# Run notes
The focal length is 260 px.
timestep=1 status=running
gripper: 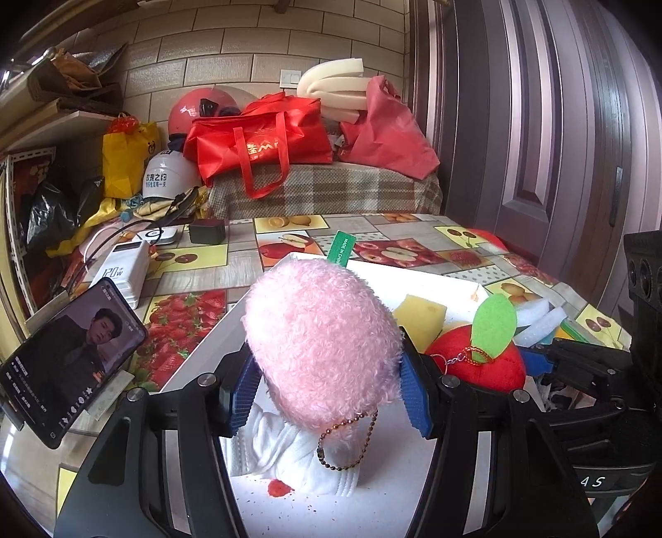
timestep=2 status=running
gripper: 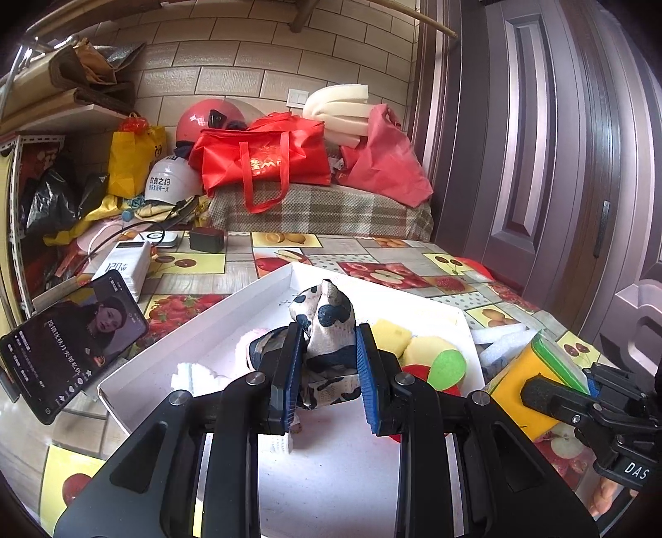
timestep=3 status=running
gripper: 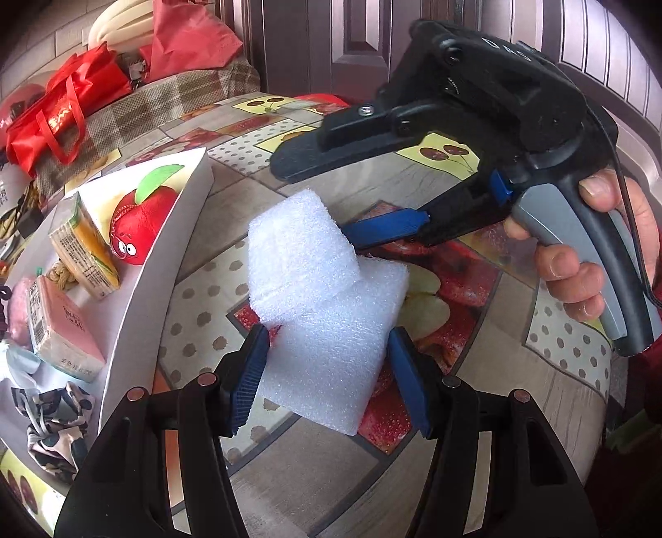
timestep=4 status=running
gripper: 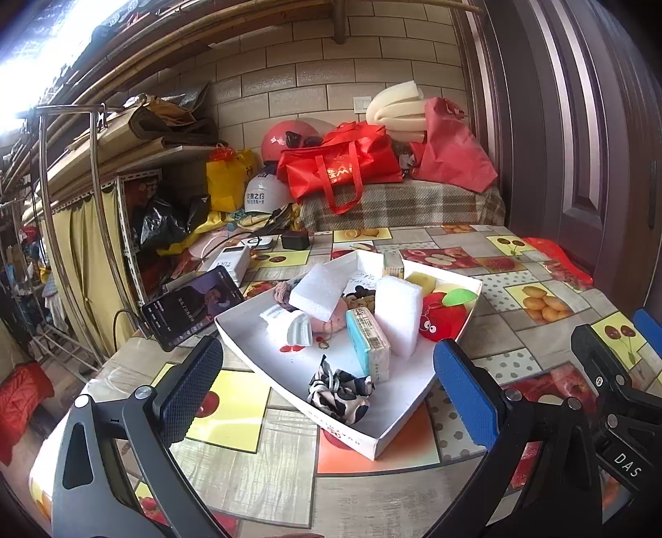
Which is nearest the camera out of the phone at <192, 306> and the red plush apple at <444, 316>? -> The red plush apple.
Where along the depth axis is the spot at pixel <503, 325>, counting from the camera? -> 29.7 centimetres.
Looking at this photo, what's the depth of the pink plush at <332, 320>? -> 30.2 centimetres.
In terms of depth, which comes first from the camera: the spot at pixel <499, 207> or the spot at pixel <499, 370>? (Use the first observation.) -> The spot at pixel <499, 370>.
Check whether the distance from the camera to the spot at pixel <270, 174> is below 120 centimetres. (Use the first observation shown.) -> Yes.
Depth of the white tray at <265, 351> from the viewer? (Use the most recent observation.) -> 29.8 centimetres.
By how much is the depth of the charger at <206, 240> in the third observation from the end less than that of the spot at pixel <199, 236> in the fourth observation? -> 52.9 centimetres.
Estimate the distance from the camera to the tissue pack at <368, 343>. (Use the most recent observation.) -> 22.7 centimetres.
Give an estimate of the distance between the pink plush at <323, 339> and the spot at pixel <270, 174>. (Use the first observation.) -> 63.5 centimetres.
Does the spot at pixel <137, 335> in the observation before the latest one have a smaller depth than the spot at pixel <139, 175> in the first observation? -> Yes.
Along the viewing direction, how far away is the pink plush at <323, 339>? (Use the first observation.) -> 8.0 centimetres.
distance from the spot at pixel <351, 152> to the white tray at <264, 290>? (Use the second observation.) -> 71.2 centimetres.
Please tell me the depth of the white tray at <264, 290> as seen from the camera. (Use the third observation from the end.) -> 30.2 centimetres.
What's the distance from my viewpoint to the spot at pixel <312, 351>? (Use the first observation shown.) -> 8.0 centimetres.
